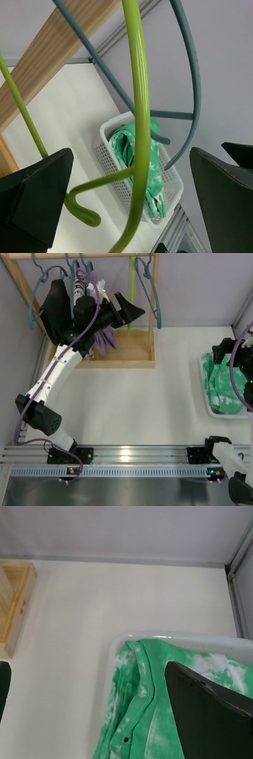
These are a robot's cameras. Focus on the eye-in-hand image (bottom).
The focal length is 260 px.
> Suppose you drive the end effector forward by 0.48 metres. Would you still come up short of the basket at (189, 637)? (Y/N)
N
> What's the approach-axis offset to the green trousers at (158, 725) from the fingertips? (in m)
0.055
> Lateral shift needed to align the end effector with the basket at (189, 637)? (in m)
right 0.171
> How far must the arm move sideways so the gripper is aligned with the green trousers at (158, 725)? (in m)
right 0.095
